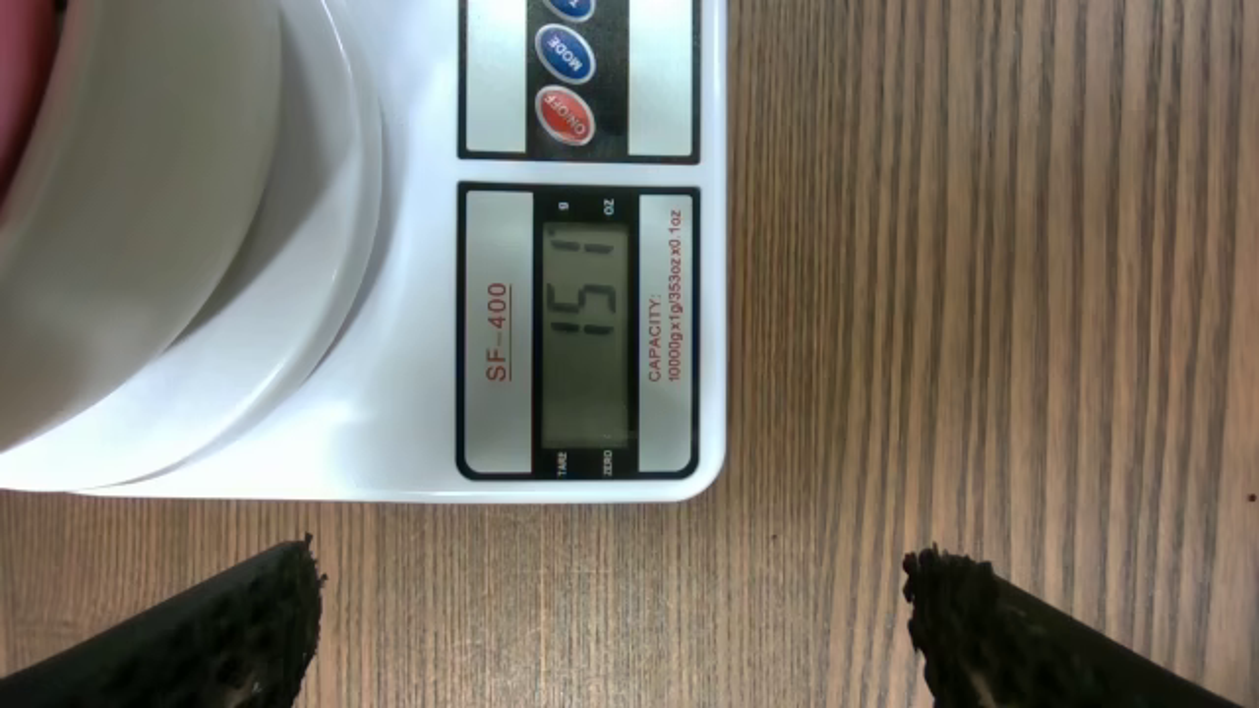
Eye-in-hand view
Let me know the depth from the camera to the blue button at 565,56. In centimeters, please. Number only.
14.8
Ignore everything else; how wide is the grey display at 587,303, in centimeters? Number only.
2.0
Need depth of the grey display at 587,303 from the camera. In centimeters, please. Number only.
14.8
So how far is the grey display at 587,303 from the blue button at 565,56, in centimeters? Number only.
5.8
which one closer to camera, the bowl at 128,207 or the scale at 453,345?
bowl
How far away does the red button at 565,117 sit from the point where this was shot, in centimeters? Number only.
14.7
